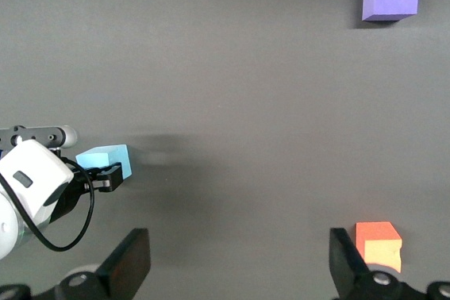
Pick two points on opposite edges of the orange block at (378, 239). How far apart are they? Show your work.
Physical size ~ 7.4 cm
Endpoints: (378, 221), (378, 265)
Size in the image = 265 - 221 = 44 px
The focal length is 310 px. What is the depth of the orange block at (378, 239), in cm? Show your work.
Depth = focal length * physical size / size in the image = 310 * 7.4 / 44 = 52.1 cm
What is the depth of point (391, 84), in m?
0.51
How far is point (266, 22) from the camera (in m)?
0.51
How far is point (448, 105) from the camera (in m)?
0.51
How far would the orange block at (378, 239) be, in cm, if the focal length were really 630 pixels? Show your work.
Depth = focal length * physical size / size in the image = 630 * 7.4 / 44 = 106.0 cm
